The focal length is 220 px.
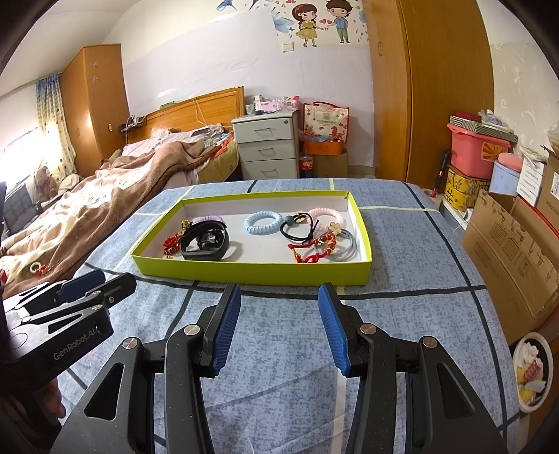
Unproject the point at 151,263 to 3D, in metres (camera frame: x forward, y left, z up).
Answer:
(0.222, 0.150, -0.035)

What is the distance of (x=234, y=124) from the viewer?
4.057ft

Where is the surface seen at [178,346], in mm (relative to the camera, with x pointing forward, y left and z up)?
(64, 36, -40)

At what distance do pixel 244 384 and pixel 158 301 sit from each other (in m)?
0.14

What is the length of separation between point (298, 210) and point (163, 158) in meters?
0.80

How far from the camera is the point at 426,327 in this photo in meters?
0.14

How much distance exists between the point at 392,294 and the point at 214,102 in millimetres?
1885

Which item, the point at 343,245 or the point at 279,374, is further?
the point at 343,245

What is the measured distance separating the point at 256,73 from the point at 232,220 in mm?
1692

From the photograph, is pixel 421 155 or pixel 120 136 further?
pixel 120 136

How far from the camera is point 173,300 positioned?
0.677ft

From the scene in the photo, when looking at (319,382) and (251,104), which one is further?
(251,104)

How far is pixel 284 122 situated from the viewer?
118.9 cm

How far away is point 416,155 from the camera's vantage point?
0.83 meters

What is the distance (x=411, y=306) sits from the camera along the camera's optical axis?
6.53 inches

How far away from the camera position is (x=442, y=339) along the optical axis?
12.9cm

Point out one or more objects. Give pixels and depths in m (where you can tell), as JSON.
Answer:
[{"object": "light blue coil tie", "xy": [263, 222]}, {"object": "black band", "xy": [206, 243]}, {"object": "shallow lime-green box", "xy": [252, 274], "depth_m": 0.205}, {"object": "pink coil tie", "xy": [328, 212]}]

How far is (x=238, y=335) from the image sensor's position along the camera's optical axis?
169 millimetres
